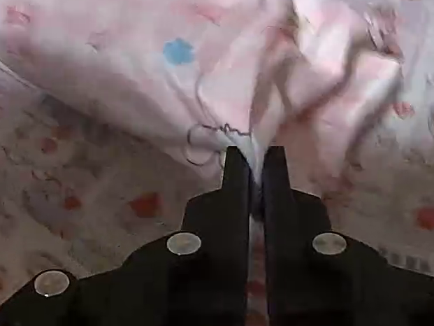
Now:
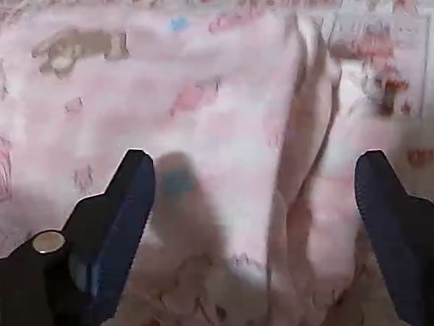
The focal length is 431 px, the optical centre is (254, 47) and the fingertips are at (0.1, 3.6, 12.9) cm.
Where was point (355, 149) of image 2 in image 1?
[355, 85]
